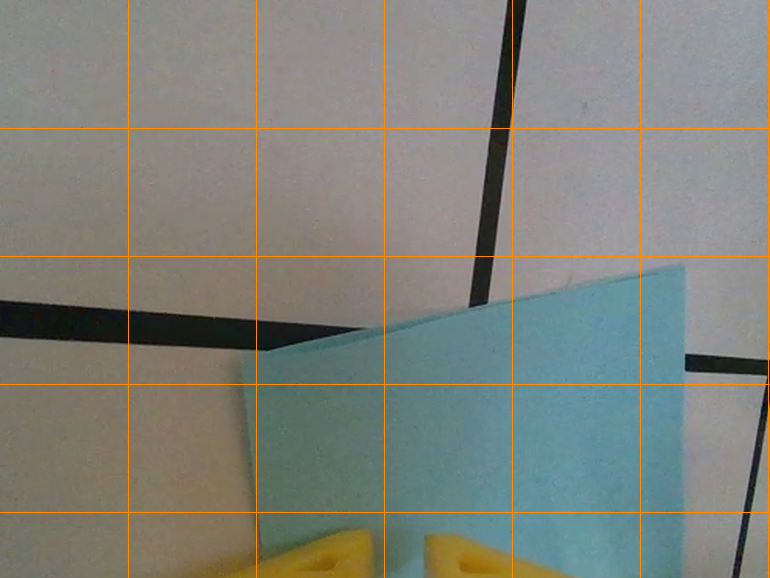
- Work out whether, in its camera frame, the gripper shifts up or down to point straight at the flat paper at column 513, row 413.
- Should be up.
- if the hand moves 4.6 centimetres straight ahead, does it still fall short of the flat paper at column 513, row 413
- No.
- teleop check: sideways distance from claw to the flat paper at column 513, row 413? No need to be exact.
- Should be 2 centimetres right.
